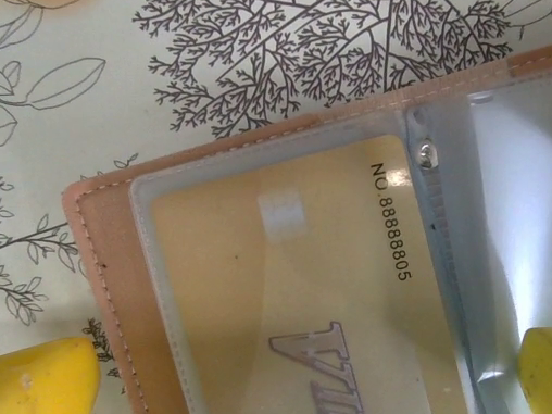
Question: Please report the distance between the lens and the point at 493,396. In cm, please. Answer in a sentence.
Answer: Seen from the camera, the point at 493,396 lies at a depth of 9.0 centimeters.

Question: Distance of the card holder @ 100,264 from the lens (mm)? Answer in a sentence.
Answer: The camera is separated from the card holder @ 100,264 by 99 millimeters.

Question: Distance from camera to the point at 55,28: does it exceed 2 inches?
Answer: Yes

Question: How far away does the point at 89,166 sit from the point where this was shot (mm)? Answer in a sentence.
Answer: Seen from the camera, the point at 89,166 lies at a depth of 101 millimeters.

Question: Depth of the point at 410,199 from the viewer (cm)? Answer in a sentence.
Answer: From the viewpoint of this photo, the point at 410,199 is 8.6 centimeters away.

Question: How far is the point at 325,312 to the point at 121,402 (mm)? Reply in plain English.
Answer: Straight-line distance, the point at 325,312 to the point at 121,402: 55 millimeters.

